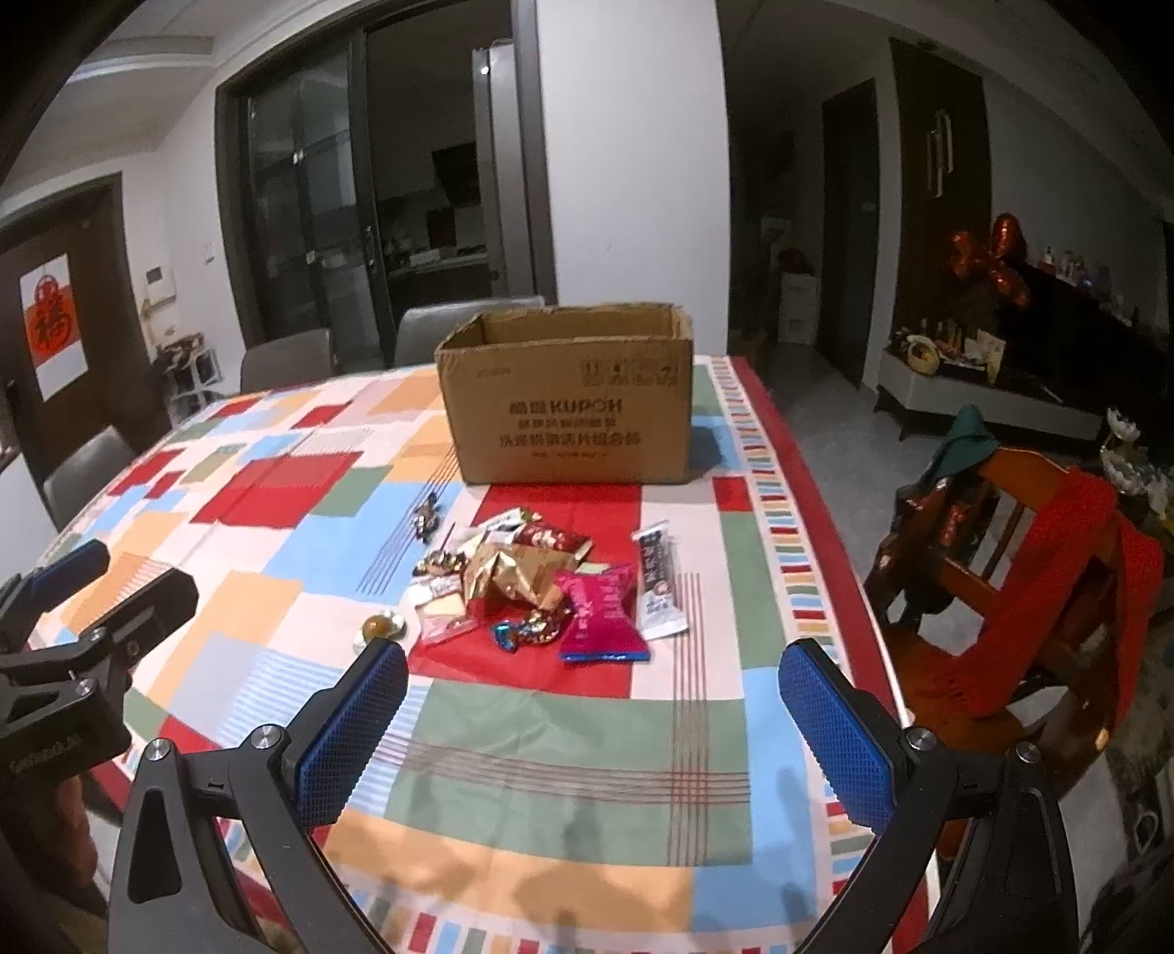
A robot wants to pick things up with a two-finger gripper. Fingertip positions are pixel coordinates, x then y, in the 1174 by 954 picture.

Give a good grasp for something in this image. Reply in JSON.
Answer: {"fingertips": [[407, 514], [457, 522]]}

